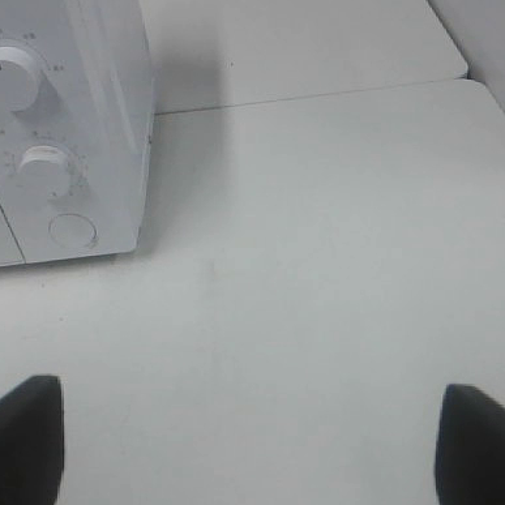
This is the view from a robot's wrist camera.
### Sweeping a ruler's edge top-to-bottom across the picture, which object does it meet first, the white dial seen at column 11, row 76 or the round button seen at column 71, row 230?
The white dial.

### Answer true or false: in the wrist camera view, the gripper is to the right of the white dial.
True.

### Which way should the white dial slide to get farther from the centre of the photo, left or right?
Left.

